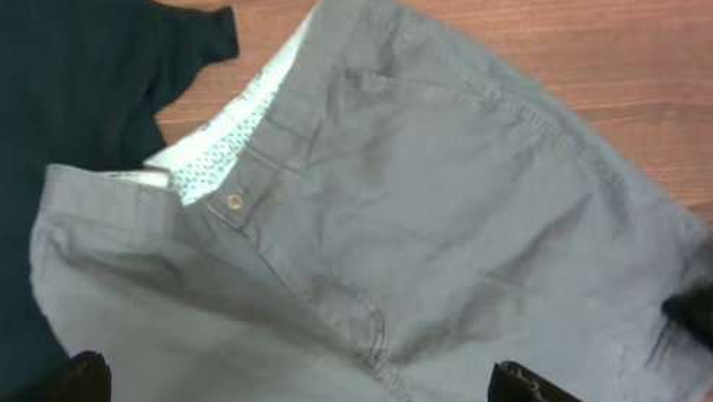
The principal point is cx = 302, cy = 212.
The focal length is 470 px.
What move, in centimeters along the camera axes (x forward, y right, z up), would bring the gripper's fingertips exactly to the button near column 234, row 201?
(34.5, -6.3, 4.4)
